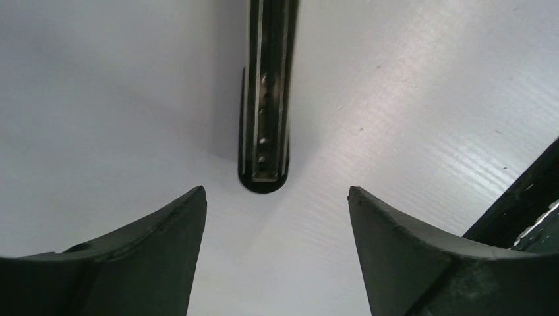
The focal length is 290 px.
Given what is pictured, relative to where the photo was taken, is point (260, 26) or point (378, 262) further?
point (260, 26)

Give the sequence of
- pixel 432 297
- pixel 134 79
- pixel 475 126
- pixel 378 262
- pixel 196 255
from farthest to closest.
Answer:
pixel 475 126
pixel 134 79
pixel 196 255
pixel 378 262
pixel 432 297

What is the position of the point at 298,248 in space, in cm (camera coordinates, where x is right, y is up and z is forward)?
(1.2, -6.5, 20.9)

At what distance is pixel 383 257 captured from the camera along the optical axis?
9.9 centimetres

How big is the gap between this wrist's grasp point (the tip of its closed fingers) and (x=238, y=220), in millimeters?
59

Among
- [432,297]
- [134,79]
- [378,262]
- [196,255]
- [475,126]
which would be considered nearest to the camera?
[432,297]

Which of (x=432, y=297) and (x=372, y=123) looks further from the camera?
(x=372, y=123)

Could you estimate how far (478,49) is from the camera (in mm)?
161

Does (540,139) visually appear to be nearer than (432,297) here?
No

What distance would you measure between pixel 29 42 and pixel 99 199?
94 millimetres

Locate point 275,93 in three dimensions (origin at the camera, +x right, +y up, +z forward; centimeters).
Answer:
(-0.4, 3.6, 15.3)

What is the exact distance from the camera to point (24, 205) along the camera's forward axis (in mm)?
180

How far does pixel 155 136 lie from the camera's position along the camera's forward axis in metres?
0.17

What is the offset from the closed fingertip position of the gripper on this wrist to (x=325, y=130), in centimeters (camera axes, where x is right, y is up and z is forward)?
(2.9, 3.5, 2.4)

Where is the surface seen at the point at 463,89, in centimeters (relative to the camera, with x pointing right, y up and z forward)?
(10.9, 4.3, 16.9)

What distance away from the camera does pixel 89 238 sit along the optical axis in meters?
0.19

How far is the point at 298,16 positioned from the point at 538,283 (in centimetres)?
14.1

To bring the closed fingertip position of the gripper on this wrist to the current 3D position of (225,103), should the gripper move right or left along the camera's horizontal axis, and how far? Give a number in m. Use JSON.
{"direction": "left", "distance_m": 0.030}

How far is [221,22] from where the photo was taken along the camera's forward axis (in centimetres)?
14.6

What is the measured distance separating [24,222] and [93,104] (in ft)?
0.33

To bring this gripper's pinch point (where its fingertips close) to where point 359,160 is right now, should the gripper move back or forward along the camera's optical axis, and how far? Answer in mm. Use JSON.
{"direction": "forward", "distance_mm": 34}

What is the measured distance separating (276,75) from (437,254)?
0.11m

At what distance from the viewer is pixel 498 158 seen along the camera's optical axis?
0.626ft

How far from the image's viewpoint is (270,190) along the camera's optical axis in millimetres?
180

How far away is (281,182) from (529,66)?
0.532 ft

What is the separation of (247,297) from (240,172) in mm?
115

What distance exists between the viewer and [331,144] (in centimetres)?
17.8
